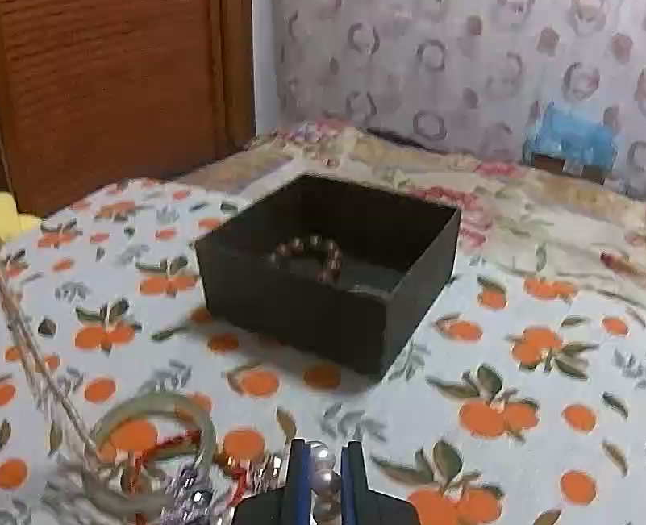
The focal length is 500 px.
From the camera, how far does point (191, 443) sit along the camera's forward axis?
233 millimetres

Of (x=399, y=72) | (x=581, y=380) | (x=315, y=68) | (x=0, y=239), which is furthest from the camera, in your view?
(x=315, y=68)

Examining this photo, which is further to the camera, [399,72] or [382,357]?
[399,72]

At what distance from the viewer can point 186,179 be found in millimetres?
1154

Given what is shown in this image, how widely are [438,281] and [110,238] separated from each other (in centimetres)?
29.2

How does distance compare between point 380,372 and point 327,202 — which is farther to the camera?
point 327,202

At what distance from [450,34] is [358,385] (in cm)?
201.3

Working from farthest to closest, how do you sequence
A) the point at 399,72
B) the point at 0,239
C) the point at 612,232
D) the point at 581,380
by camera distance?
1. the point at 399,72
2. the point at 612,232
3. the point at 0,239
4. the point at 581,380

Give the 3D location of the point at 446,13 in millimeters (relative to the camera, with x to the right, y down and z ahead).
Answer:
(509, -1071, 1876)

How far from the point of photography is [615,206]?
1197 mm

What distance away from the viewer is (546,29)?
172.0 cm

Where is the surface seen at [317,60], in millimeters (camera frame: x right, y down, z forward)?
(-27, -963, 2230)

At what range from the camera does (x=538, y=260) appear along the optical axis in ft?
3.13

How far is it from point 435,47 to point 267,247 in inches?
75.57

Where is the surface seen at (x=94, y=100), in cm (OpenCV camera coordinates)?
(-51.3, -38.5, 101.0)

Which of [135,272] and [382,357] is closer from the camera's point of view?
[382,357]

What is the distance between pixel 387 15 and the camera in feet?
6.52

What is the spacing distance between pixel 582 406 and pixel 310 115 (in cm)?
228.7

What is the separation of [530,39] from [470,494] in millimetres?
2034

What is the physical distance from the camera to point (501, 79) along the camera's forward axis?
75.02 inches

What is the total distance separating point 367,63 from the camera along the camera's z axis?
2.13 metres

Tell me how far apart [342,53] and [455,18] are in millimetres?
547

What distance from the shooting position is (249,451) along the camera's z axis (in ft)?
0.75
